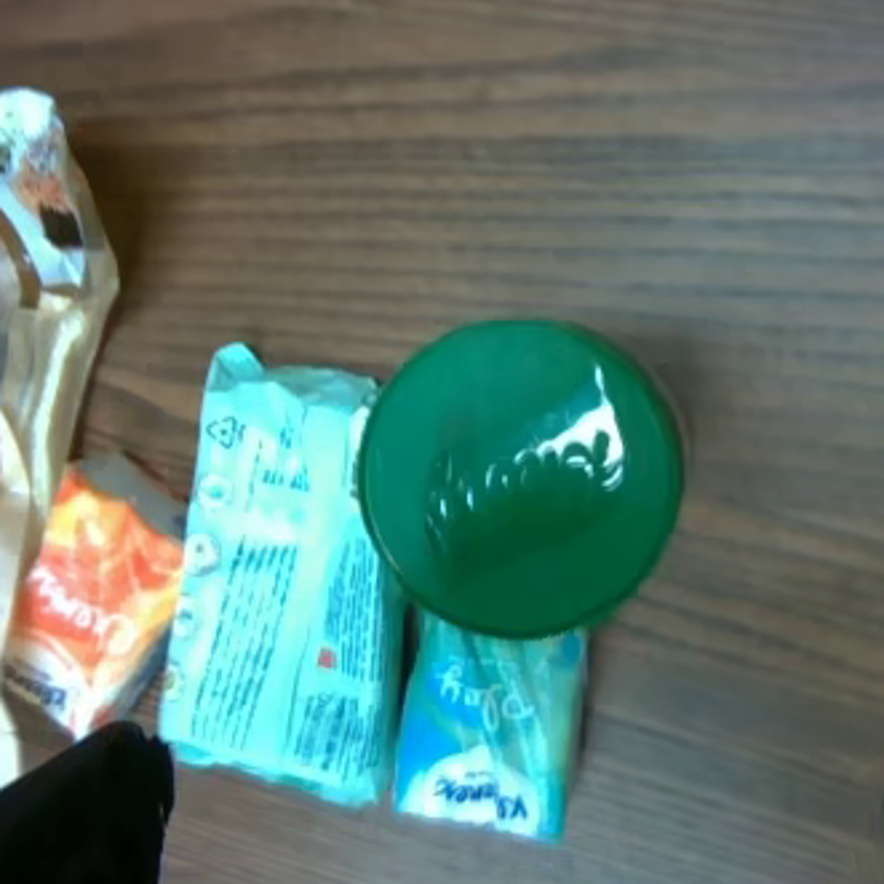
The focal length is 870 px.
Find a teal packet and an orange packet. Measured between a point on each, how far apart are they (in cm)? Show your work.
Teal packet: pixel (289, 618), depth ≈ 24.9 cm
Orange packet: pixel (100, 594), depth ≈ 25.4 cm
Difference across the image ≈ 5.8 cm
Depth difference = 25.4 − 24.9 = 0.5 cm
Straight-line distance = √(difference across the image² + depth difference²) = √(5.8² + 0.5²) = 5.8 cm
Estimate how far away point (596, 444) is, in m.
0.169
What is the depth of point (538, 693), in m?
0.231
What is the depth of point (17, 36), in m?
0.275
